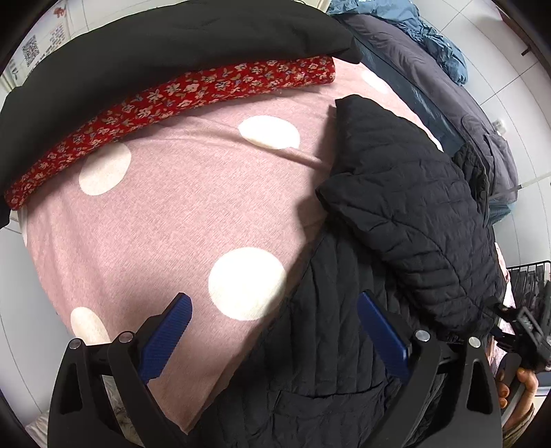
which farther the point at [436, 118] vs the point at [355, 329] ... the point at [436, 118]
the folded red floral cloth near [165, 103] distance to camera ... 181 millimetres
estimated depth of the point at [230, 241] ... 202 millimetres
